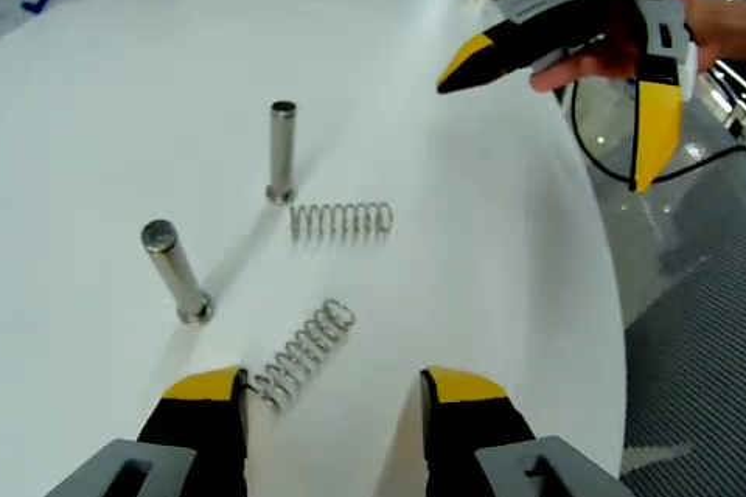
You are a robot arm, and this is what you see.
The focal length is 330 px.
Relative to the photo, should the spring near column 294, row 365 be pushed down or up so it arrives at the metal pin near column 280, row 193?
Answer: up
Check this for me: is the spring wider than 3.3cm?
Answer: no
